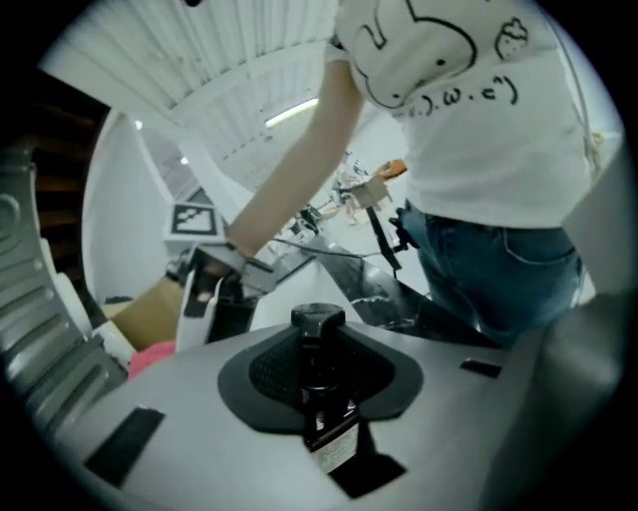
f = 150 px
- Any idea how far the spot at (208, 148) is from the spot at (244, 175), in feet? Return JSON.
- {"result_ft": 6.3}
- Is the spot at (224, 143) located more distant from the camera compared to the spot at (369, 142)? Return JSON.
- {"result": false}
- Is the spot at (328, 296) nearer the camera than the spot at (220, 147), or is it the reverse? Return JSON.
- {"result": "spot at (328, 296)"}
- Farther one, the spot at (244, 175) or the spot at (208, 148)? Return JSON.
- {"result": "spot at (244, 175)"}
- The spot at (204, 249) is less than 0.2ft from camera, true? Return JSON.
- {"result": false}
- Distance from the spot at (204, 249) to the spot at (224, 143), in feet? Return JSON.
- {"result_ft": 10.8}
